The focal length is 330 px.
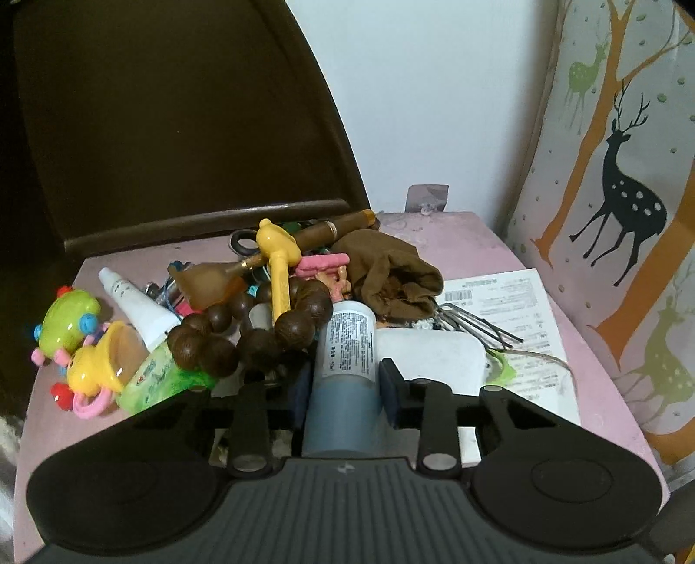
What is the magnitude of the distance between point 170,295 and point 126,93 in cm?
17.4

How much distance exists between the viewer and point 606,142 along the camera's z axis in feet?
0.595

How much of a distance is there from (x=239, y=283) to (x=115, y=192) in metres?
0.172

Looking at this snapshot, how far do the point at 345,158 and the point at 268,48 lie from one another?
12.4 cm

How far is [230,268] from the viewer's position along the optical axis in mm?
203

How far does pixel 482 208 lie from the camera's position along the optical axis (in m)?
0.401

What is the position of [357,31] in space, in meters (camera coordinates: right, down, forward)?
(0.011, -0.223, 0.216)

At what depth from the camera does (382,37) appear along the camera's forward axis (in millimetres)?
225

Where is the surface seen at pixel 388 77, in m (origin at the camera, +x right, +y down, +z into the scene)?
(0.041, -0.198, 0.255)

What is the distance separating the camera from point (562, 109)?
243 mm

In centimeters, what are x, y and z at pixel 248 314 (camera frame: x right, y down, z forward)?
(-5.4, 1.5, 17.7)

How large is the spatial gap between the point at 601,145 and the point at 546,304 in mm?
151

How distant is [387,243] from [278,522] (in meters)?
0.208

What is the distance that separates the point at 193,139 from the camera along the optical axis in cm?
23.2

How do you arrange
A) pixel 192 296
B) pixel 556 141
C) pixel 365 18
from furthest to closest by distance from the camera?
pixel 556 141 > pixel 365 18 > pixel 192 296

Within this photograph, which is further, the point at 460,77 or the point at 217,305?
the point at 460,77

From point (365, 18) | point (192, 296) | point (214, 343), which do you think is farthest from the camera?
point (365, 18)

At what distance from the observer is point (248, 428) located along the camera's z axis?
0.072 m

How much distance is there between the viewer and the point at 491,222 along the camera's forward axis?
418 mm

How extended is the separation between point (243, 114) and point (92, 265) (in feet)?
0.706

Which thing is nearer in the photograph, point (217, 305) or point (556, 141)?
point (217, 305)

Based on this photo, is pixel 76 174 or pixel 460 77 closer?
pixel 76 174

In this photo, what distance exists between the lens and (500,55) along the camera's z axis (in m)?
0.252
